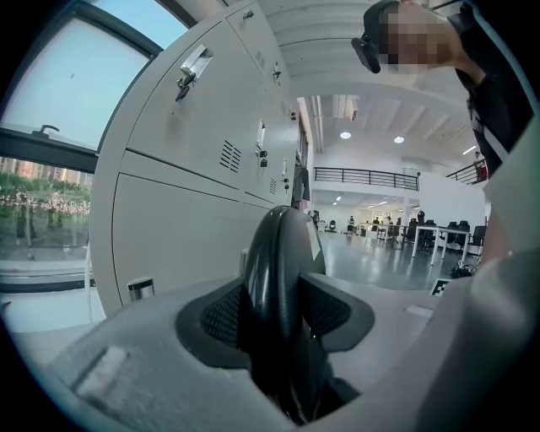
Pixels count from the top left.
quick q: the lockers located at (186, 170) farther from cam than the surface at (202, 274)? No.
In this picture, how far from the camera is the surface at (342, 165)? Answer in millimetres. Approximately 6118 mm.
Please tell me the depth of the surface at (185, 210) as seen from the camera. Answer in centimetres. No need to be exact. Approximately 19 cm.
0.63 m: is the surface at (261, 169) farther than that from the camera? No.
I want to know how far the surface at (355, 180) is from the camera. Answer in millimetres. Approximately 5918 mm.
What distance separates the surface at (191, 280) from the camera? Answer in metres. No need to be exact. Approximately 0.21 m.
